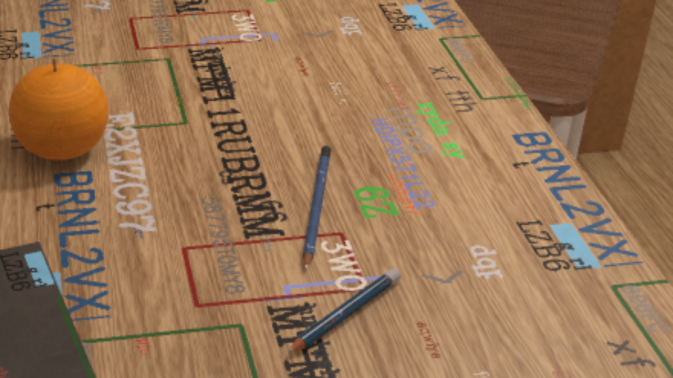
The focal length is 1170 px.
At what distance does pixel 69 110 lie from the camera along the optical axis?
0.809 m

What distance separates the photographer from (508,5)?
6.098 feet

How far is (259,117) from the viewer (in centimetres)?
91.6

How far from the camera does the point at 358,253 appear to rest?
77.9 cm

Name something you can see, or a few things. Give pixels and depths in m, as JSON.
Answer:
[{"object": "pen", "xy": [317, 205], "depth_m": 0.808}]
